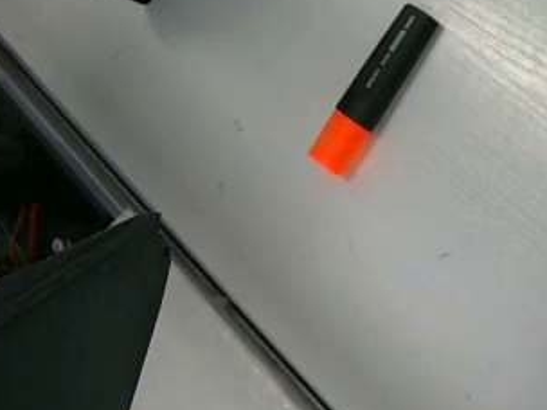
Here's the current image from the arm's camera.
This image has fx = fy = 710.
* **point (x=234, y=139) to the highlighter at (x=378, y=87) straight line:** 11.4 cm
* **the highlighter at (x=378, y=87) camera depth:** 38.6 cm
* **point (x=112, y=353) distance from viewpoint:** 13.1 cm
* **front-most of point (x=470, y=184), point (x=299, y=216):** point (x=470, y=184)
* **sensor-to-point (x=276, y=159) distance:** 44.1 cm
